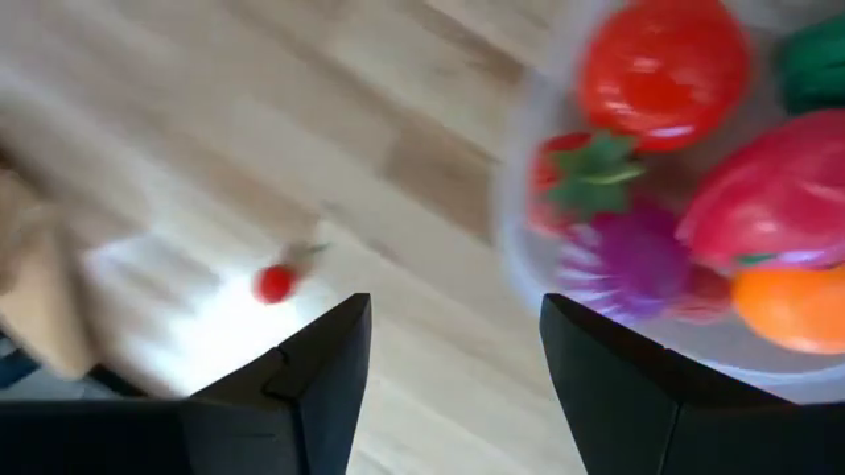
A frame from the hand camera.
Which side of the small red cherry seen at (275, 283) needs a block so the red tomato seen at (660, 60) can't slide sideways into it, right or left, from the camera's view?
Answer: Right.
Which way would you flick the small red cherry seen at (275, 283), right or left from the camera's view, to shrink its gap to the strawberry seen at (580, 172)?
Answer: Right.
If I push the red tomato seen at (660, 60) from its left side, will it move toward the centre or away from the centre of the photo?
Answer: Away from the centre.
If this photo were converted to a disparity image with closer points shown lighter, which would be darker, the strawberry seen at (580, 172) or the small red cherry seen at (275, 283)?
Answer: The small red cherry.
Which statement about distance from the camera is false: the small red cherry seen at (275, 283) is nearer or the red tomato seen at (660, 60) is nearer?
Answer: The small red cherry is nearer.
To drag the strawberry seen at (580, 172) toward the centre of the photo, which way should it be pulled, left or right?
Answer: Left.
